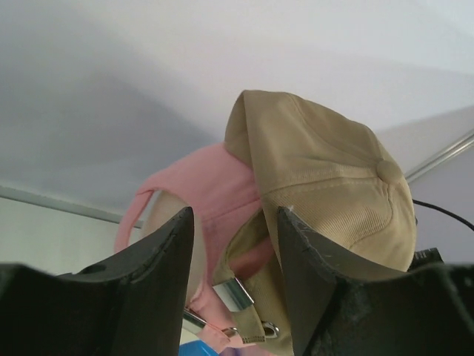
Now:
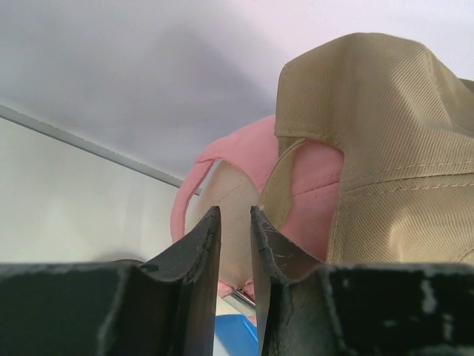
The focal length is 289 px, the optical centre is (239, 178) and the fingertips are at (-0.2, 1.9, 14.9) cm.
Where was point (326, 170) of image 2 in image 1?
[249, 189]
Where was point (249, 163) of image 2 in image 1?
[185, 190]
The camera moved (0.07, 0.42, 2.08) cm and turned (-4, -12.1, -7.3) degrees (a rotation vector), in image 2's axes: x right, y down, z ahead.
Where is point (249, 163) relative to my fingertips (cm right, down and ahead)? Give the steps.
In image 1: (185, 190)
Lens distortion: small
With the camera's turn undone = (185, 190) rotated by (4, 12.1, 7.3) degrees = (247, 167)
Shift in y = 167 − 163 = 4 px, too small to triangulate
Estimated depth ≈ 16.3 cm
Right of the camera = (x − centre x) × depth ÷ focal length = (249 − 239) × 16.3 ÷ 289 = 0.6 cm
Down from the camera = (y − centre y) × depth ÷ focal length = (163 − 178) × 16.3 ÷ 289 = -0.8 cm
From the fingertips = (right, down, depth) − fingertips = (0.6, -0.8, 16.3) − (-0.2, 1.9, 14.9) = (0.8, -2.7, 1.4) cm
Would the fingertips close on that exact spot? no
